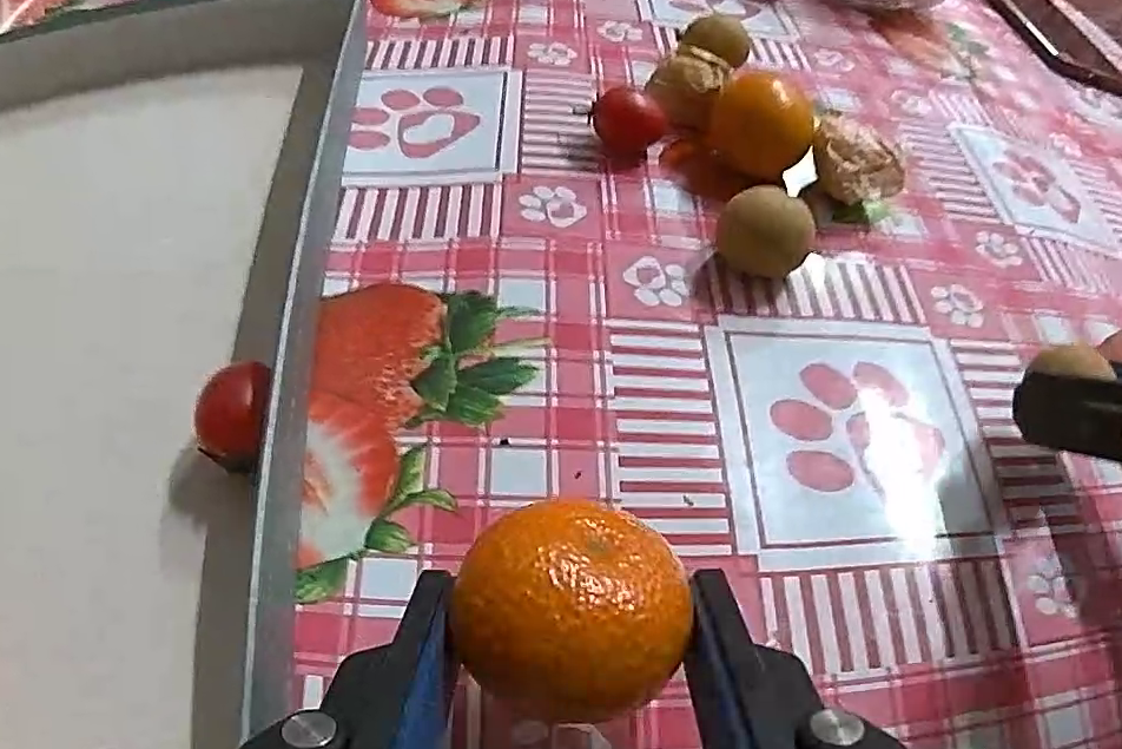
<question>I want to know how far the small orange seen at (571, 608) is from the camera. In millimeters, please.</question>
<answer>97 millimeters.</answer>
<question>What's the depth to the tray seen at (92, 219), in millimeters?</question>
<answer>194 millimeters.</answer>
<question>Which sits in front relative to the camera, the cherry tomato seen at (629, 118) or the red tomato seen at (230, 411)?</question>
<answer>The red tomato.</answer>
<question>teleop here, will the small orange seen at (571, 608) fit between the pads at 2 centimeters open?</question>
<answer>No.</answer>
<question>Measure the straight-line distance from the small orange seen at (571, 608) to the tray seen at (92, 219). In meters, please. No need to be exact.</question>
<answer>0.20 meters.</answer>
